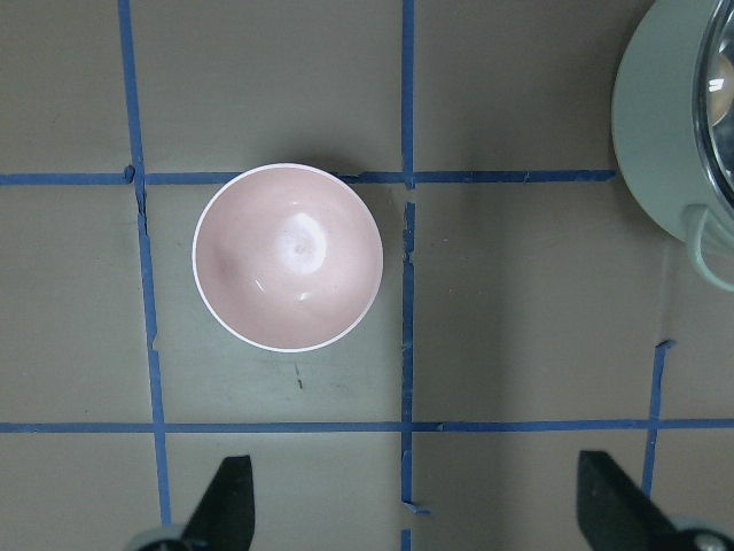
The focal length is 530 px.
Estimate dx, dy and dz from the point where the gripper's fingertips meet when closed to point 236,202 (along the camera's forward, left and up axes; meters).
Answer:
(0.267, 0.119, 0.118)

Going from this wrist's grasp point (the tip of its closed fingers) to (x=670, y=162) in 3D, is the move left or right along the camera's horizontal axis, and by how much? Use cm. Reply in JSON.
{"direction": "right", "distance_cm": 20.0}

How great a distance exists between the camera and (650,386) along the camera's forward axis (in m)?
0.505

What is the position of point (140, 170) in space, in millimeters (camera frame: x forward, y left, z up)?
(466, 201, 94)

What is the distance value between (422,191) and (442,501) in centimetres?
30.5

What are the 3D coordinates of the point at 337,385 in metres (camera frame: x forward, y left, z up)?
(0.505, 0.031, -0.102)

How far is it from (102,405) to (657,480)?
546mm

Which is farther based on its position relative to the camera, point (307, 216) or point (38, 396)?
point (38, 396)

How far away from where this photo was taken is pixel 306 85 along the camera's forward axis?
17.86 inches

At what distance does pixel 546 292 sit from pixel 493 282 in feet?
0.162

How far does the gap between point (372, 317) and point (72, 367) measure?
0.286 metres

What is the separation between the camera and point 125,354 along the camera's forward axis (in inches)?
19.62

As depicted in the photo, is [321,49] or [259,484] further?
[259,484]

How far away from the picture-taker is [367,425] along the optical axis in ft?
1.678

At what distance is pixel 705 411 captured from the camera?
1.673ft

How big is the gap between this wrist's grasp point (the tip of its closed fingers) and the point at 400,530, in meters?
0.423

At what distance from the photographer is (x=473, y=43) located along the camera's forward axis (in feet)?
1.466

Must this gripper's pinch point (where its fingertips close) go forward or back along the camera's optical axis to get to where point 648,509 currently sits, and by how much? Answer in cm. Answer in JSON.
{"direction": "back", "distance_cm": 4.5}

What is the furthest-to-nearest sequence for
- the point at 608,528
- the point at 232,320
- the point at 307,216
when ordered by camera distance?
the point at 307,216
the point at 232,320
the point at 608,528

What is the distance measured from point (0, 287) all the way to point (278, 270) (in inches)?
10.16

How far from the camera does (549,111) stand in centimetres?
45.8

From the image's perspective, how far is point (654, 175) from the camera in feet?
1.325

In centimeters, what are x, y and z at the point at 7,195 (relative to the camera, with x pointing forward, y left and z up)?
(47.0, 32.1, 7.3)

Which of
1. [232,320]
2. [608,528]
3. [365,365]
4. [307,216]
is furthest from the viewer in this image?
[365,365]

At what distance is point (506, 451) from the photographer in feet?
1.699

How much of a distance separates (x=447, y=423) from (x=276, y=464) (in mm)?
171

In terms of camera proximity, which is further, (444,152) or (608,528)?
(444,152)
